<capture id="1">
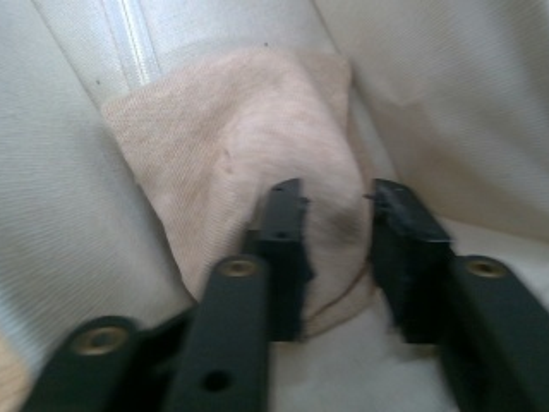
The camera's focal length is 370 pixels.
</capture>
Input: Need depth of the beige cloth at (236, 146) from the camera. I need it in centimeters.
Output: 12.2 cm
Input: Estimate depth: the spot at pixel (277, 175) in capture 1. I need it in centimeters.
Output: 10.3 cm
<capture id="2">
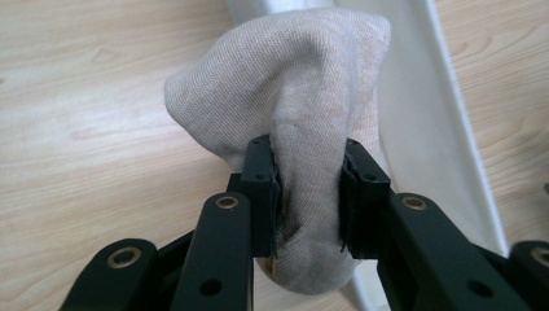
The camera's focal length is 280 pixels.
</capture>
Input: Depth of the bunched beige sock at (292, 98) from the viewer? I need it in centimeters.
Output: 8.8 cm
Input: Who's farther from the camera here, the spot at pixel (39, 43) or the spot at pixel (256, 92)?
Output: the spot at pixel (39, 43)
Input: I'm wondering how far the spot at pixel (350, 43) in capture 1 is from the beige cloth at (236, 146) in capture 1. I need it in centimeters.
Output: 6.0 cm
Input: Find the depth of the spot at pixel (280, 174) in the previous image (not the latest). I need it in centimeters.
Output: 10.5 cm
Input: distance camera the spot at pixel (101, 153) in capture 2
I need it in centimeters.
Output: 22.1 cm
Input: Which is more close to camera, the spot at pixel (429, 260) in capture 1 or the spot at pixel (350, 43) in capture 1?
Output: the spot at pixel (429, 260) in capture 1
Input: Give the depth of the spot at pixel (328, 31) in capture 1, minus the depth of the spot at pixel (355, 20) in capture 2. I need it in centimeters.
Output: 5.3 cm
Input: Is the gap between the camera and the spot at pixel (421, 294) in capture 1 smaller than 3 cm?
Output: no
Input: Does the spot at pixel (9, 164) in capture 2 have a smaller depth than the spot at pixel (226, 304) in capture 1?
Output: no
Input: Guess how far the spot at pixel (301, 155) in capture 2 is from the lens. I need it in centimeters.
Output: 8.6 cm
